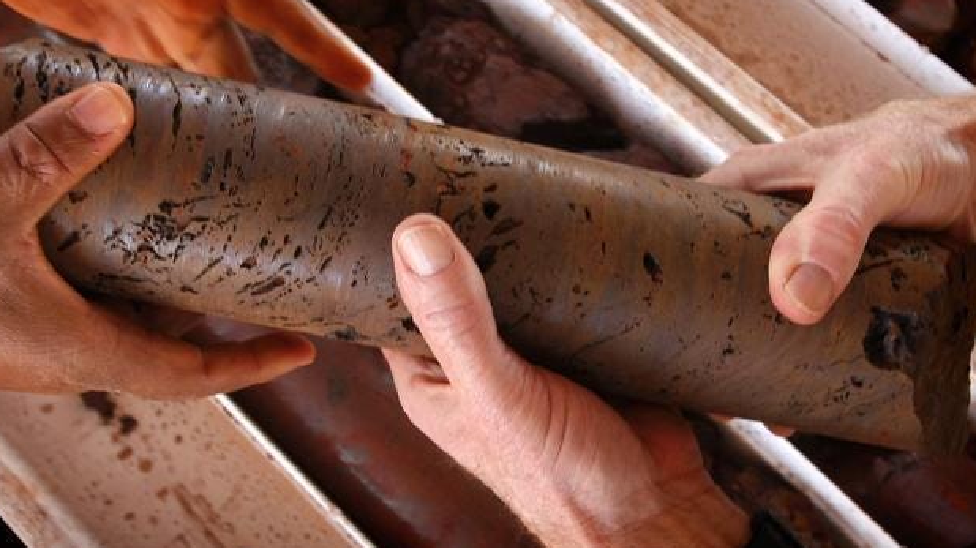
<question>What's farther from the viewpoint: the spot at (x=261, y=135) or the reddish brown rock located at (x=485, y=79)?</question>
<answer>reddish brown rock located at (x=485, y=79)</answer>
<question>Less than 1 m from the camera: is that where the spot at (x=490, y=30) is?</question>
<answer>Yes</answer>
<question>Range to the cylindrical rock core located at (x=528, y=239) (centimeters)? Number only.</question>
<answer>35</answer>
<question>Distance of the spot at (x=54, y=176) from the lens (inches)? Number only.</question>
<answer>13</answer>
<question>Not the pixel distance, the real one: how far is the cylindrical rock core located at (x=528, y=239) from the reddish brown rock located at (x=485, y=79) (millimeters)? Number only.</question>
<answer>212</answer>
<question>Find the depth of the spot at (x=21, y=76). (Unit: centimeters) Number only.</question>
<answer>34</answer>
